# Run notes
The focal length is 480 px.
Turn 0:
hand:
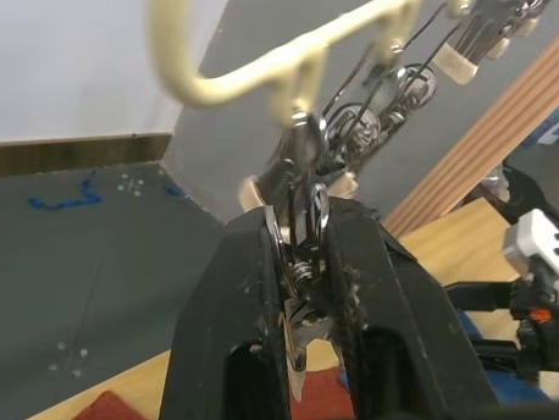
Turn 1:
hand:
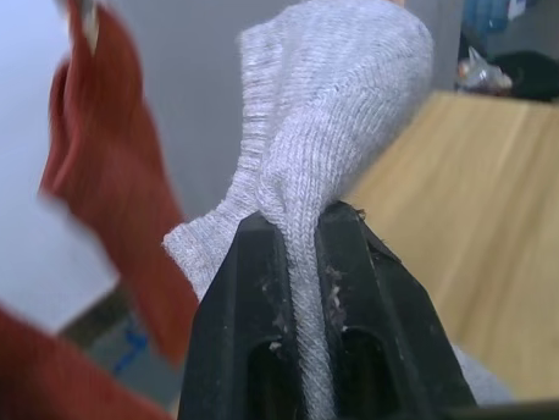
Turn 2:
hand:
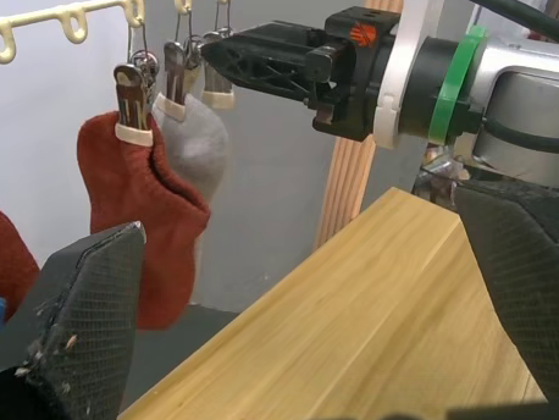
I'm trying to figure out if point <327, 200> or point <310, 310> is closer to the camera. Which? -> point <310, 310>
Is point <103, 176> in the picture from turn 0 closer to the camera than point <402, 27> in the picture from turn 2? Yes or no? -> No.
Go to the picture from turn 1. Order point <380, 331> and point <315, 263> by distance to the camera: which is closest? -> point <380, 331>
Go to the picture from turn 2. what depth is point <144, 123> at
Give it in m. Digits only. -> 0.226
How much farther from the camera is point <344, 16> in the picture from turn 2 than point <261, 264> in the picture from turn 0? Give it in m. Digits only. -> 0.137
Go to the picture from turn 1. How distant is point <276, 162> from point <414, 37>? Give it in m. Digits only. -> 0.049
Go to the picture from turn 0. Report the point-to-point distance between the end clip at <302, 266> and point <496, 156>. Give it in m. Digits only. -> 0.444
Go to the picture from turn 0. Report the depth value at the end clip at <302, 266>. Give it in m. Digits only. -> 0.094
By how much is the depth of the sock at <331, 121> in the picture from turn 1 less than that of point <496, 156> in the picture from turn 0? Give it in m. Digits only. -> 0.383
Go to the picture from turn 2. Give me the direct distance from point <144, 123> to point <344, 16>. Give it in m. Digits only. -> 0.105
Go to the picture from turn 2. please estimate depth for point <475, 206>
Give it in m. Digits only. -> 0.103
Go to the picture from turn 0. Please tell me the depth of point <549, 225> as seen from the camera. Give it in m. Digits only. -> 0.338
